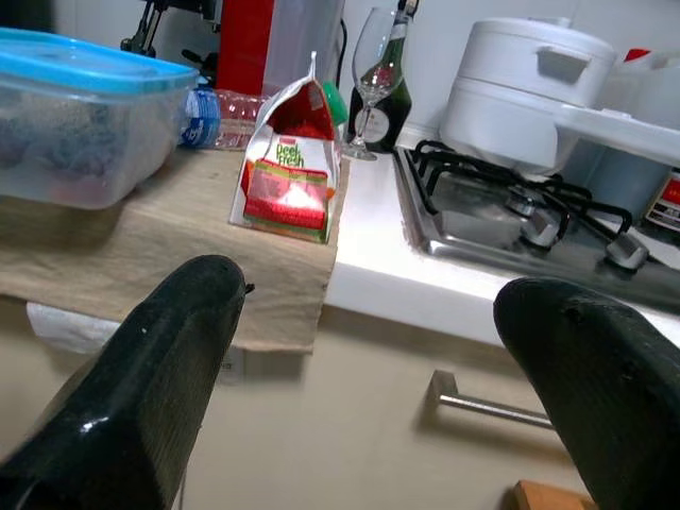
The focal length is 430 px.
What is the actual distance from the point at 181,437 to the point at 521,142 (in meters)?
0.56

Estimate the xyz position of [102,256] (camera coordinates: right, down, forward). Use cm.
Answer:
(-15.3, 0.6, 27.6)

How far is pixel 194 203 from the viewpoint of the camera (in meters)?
0.30

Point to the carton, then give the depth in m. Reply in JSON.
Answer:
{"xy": [288, 170], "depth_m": 0.276}

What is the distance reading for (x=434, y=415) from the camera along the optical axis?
0.34m

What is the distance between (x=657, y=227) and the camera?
615 millimetres

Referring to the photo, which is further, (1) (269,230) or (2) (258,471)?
(2) (258,471)

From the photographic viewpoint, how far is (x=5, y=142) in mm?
238

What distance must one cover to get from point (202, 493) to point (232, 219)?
283 millimetres

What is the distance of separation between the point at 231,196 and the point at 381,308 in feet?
0.47

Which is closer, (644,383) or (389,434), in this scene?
(644,383)

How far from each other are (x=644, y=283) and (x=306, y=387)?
0.935ft

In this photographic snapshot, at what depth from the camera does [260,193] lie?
0.885ft

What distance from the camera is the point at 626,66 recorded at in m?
0.63

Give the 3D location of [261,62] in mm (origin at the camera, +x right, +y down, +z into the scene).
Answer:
(-101, -237, 552)

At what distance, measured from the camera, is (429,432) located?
13.75 inches

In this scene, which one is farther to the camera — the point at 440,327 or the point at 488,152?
the point at 488,152

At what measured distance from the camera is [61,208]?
10.52 inches
